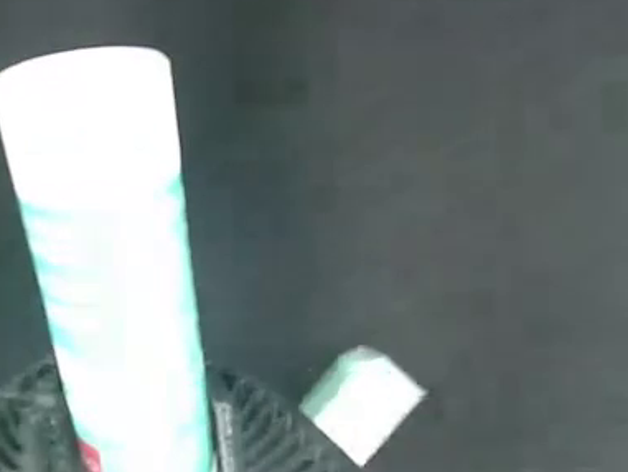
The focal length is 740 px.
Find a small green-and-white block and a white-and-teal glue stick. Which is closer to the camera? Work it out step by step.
Small green-and-white block: pixel (361, 398), depth ≈ 19.3 cm
White-and-teal glue stick: pixel (111, 309), depth ≈ 10.6 cm
Depths: 10.6 < 19.3
Answer: white-and-teal glue stick
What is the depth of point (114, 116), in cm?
9.7
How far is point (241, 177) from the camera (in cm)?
18.6
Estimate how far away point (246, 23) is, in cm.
18.0
